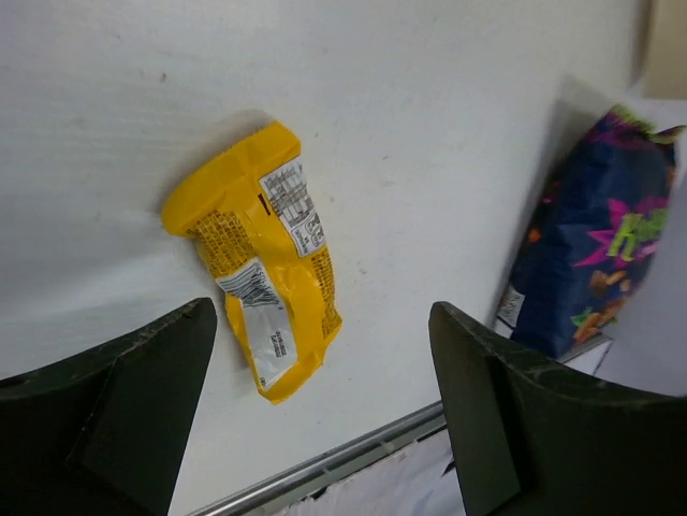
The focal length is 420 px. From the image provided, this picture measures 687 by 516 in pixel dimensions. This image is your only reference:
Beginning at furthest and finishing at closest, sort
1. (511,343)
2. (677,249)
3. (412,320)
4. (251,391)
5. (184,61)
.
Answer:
(677,249) > (412,320) > (251,391) > (184,61) > (511,343)

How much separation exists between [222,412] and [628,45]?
0.387 m

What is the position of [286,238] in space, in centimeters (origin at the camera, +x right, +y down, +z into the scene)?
(-2.1, -1.0, 18.1)

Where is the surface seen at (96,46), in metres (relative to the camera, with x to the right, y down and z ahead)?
(-0.073, -0.066, 0.128)

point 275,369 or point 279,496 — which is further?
point 279,496

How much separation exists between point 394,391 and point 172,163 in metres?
0.256

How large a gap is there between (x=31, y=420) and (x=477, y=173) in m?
0.268

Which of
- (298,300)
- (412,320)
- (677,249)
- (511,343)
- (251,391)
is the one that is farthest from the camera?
(677,249)

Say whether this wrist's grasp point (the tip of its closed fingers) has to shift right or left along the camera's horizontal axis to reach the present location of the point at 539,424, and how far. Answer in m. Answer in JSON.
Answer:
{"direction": "right", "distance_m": 0.038}

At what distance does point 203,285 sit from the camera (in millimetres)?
188

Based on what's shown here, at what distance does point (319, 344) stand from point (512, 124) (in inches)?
7.44

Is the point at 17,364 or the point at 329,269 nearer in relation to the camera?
the point at 17,364

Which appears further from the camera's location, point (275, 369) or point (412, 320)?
point (412, 320)

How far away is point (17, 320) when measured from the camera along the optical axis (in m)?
0.149

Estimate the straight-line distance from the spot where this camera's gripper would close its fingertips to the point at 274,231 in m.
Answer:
0.045

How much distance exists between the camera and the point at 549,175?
335 millimetres

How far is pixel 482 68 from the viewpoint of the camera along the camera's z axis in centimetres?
23.4

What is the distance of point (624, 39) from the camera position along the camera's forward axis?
31.1 cm

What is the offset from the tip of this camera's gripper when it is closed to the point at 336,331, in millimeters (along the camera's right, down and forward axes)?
(6, 24, 97)

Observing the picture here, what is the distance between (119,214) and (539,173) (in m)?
0.295

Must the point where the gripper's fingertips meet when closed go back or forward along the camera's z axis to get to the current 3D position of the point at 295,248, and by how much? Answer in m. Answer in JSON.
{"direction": "forward", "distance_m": 0.037}

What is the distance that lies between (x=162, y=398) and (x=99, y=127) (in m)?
0.091

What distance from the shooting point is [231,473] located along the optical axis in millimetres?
261

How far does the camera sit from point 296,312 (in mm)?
202

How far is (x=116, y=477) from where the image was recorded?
0.277 feet

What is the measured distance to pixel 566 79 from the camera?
288 millimetres

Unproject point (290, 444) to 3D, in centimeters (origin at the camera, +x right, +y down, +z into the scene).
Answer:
(-3.1, 12.4, 28.6)
